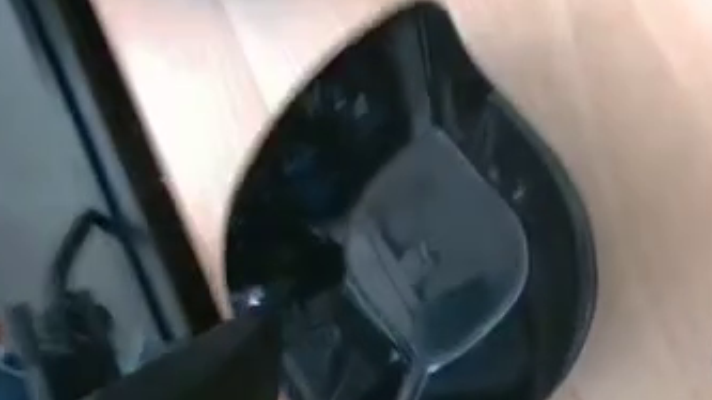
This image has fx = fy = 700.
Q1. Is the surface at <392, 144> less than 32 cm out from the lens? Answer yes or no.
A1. yes

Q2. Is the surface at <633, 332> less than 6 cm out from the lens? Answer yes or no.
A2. no

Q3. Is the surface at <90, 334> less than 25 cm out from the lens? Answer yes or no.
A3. yes

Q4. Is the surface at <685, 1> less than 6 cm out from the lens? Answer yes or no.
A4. no

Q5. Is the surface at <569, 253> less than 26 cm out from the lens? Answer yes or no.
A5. yes

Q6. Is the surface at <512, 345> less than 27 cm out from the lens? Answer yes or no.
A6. yes

